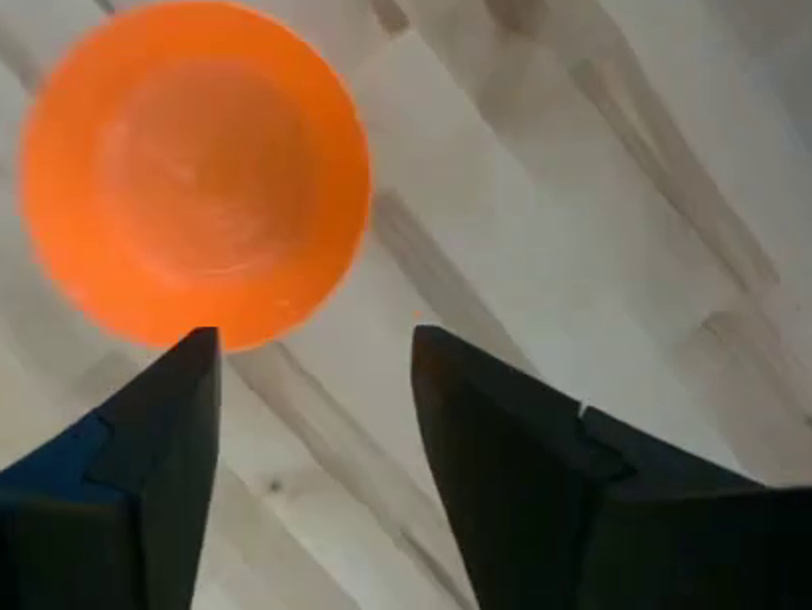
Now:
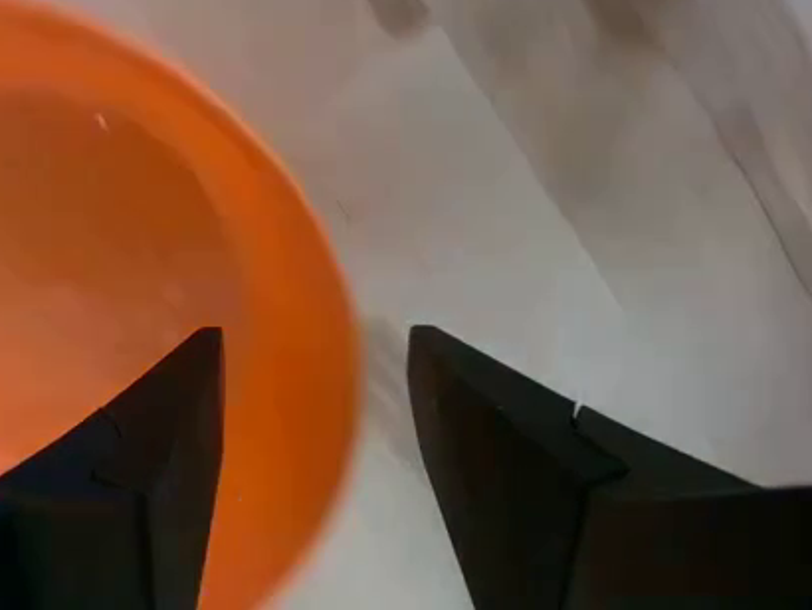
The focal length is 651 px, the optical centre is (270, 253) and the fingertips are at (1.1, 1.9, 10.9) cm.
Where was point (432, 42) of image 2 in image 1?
[411, 37]
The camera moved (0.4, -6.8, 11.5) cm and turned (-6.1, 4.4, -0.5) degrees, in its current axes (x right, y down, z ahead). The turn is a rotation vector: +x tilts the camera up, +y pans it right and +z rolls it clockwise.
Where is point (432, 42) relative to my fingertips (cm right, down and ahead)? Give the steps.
Match in image 1: (411, 37)
Lens distortion: small
Without the rotation = (411, 37) rotated by (6.1, -4.4, 0.5) degrees = (366, -38)
Disparity in y = -38 - 42 = -80 px
Pixels from centre = -38 - 253 = -291 px
Depth = (focal length * move down - pixels from centre * move ahead) / disparity = (651 * (-6.8) - (-291) * 11.5) / (-80) = (-4426.8 - (-3346.5)) / (-80) = -1080.3 / (-80) = 13.5 cm
Right of the camera = (x - centre x) * depth / focal length = (432 - 270) * 13.5 / 651 = 3.4 cm
Down from the camera = (y - centre y) * depth / focal length = (42 - 253) * 13.5 / 651 = -4.4 cm
Offset = (right, down, depth) - fingertips = (3.4, -4.4, 13.5) - (1.1, 1.9, 10.9) = (2.3, -6.3, 2.6) cm
Would closing now pinch that exact spot? no
